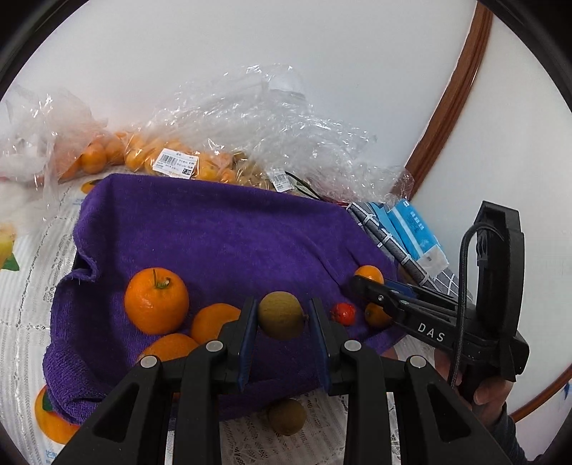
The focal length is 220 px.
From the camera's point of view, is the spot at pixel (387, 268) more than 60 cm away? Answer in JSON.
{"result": false}
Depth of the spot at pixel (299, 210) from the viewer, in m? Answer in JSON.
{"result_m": 0.299}
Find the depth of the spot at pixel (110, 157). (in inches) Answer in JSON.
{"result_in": 8.5}
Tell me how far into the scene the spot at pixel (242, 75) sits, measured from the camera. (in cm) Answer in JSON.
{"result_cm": 28.3}
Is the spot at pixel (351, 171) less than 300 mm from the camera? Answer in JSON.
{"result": false}
